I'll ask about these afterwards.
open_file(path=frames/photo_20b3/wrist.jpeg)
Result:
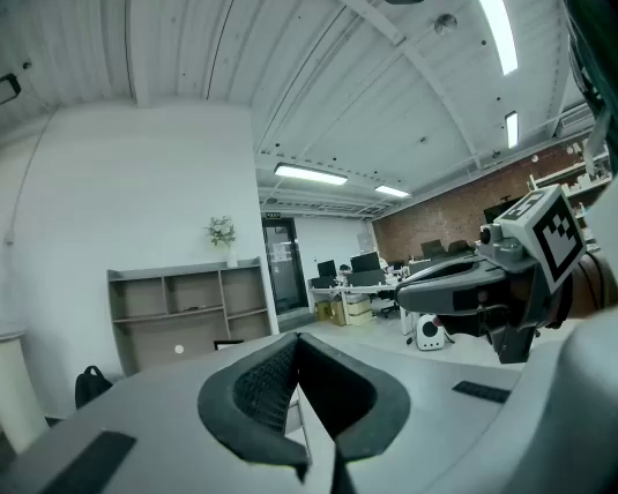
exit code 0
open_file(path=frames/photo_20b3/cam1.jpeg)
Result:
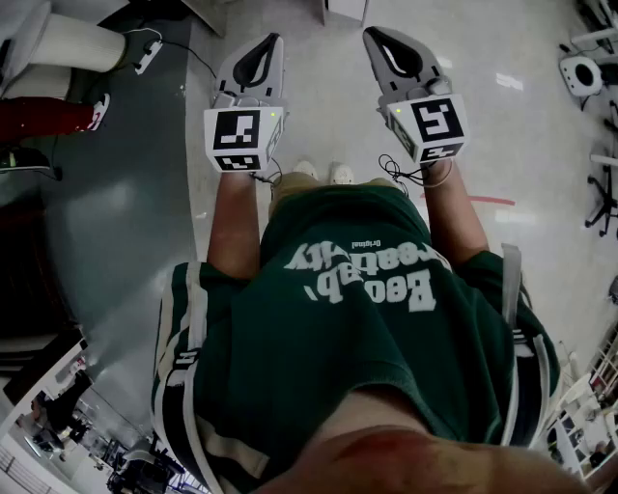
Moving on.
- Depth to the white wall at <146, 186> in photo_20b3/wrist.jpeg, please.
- ~87.4 centimetres
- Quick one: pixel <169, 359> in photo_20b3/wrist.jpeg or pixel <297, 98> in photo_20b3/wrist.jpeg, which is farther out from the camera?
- Pixel <297, 98> in photo_20b3/wrist.jpeg
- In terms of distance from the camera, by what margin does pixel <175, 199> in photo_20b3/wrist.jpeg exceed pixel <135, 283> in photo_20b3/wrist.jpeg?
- ~23.8 centimetres
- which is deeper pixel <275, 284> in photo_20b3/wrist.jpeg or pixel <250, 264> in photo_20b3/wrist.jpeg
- Pixel <275, 284> in photo_20b3/wrist.jpeg
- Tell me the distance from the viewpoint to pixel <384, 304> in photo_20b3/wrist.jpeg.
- ~402.0 centimetres
